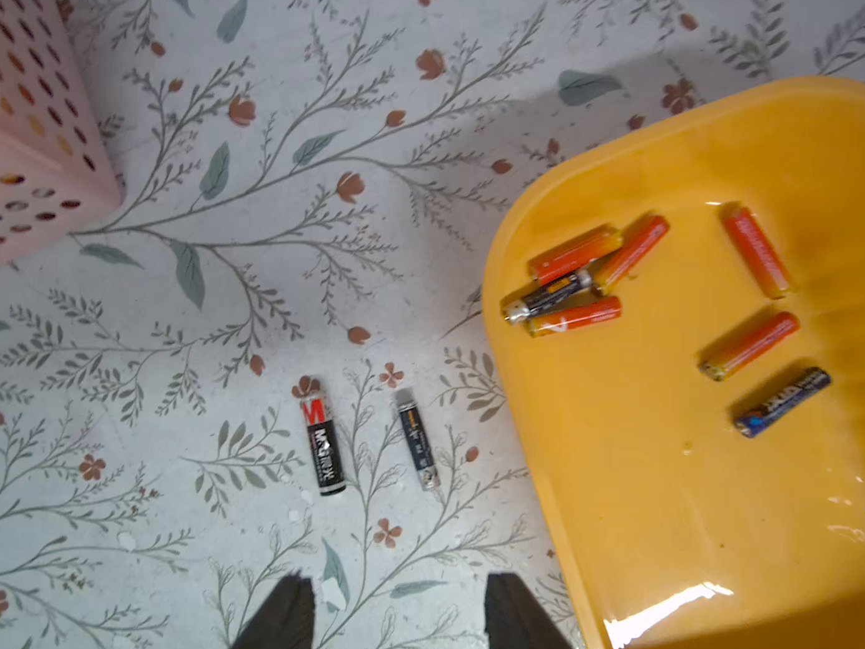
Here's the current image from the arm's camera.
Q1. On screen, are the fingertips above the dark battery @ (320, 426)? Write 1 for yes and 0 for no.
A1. 0

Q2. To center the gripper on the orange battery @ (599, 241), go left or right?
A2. right

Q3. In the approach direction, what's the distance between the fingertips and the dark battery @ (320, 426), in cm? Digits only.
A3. 11.2

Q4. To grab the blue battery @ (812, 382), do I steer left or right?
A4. right

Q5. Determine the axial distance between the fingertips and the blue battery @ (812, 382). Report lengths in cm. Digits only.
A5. 10.2

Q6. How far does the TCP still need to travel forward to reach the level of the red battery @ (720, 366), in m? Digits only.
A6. 0.110

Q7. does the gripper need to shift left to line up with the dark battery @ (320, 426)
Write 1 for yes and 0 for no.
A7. 1

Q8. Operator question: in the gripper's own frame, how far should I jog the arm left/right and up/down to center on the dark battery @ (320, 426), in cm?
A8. 4.6 left, 3.6 down

